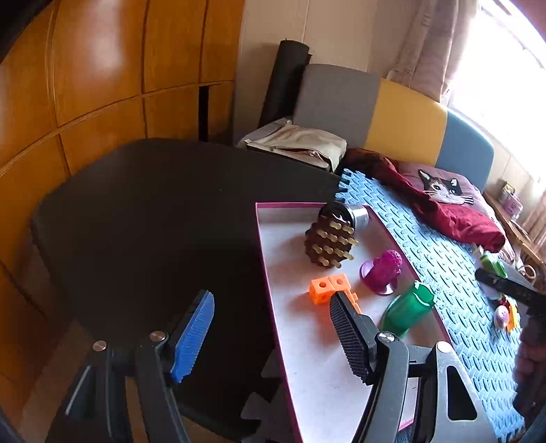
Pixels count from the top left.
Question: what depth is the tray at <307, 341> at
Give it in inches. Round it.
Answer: Maybe 7 inches.

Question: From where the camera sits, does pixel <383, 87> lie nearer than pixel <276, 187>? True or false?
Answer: false

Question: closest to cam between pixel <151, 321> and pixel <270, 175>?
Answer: Should be pixel <151, 321>.

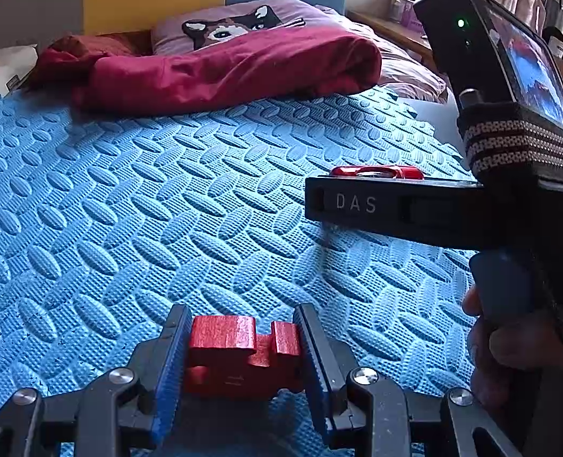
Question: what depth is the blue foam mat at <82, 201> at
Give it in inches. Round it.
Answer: Maybe 7 inches.

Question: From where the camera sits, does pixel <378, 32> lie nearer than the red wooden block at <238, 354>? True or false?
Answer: false

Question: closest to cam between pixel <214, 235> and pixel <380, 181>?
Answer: Should be pixel <380, 181>.

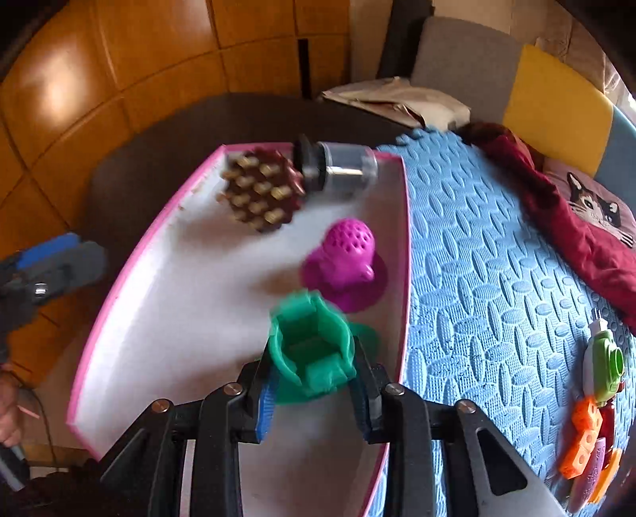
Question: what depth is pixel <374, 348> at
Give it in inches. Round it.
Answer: Maybe 5 inches.

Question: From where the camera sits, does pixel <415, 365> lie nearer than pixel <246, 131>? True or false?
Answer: true

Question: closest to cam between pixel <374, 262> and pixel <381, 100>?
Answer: Should be pixel <374, 262>.

